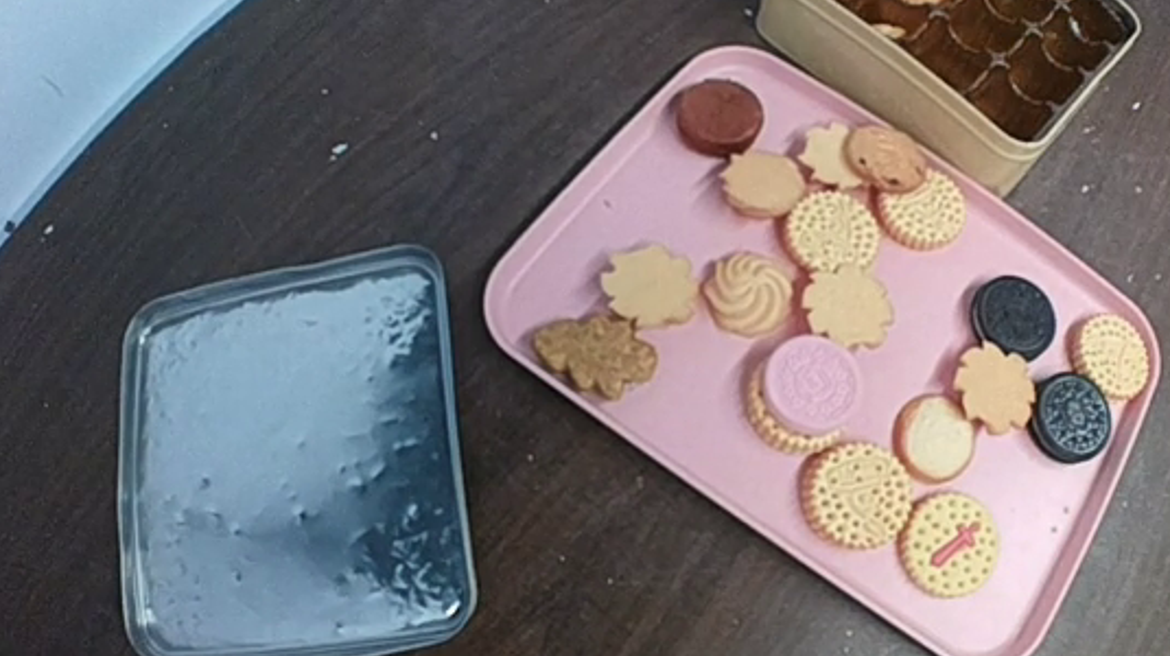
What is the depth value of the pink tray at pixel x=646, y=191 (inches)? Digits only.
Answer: 14.1
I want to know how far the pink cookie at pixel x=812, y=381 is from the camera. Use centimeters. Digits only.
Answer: 31.5
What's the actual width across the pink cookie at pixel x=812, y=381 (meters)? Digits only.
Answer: 0.043
